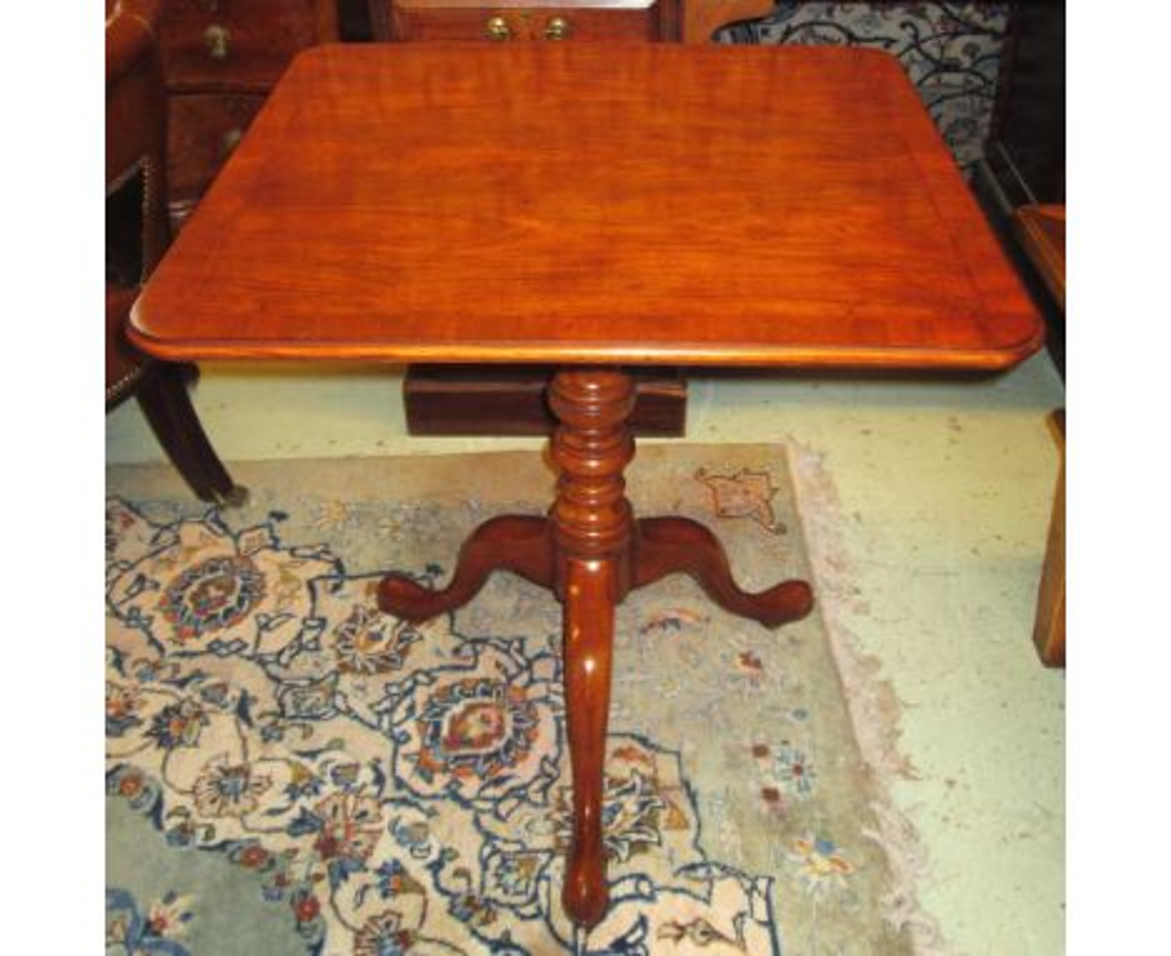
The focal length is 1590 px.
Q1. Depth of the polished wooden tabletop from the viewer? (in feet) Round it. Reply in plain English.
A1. Close to 5 ft.

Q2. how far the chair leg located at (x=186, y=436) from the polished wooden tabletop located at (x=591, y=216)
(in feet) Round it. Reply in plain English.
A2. Roughly 3 ft in a straight line.

